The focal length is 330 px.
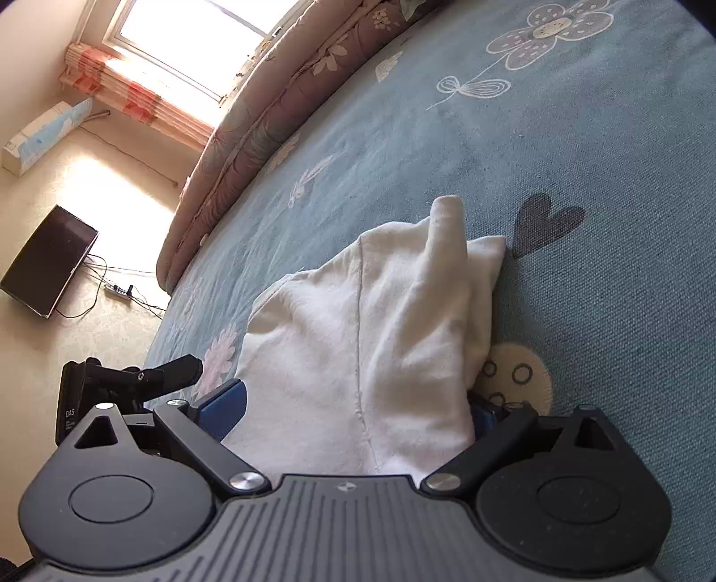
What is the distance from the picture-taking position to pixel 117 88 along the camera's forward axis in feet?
6.000

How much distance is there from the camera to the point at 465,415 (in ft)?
0.318

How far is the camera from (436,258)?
0.127 metres

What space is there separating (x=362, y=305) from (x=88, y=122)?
132.06 inches

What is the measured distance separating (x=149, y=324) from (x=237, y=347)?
1914 mm

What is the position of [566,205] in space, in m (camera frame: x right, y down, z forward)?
(0.106, -0.049, 0.130)

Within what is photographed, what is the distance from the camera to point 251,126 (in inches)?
35.22

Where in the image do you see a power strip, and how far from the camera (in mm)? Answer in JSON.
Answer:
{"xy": [119, 289], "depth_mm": 1822}

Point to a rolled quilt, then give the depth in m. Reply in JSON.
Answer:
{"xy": [278, 103], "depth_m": 0.829}

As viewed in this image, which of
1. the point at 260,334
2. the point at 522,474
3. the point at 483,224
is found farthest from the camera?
the point at 260,334

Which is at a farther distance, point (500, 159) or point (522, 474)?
point (500, 159)

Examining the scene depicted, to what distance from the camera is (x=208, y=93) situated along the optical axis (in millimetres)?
2187

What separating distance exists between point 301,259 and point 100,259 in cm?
218.8

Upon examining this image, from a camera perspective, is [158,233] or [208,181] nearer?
[208,181]

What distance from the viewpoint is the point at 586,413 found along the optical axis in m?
0.071

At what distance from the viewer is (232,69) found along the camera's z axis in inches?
81.03

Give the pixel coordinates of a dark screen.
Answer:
(49, 260)

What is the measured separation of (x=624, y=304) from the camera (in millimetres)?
93

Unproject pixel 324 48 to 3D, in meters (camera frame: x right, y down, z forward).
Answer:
(-0.058, -0.700, 0.699)

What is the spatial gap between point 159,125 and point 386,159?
285.6 centimetres
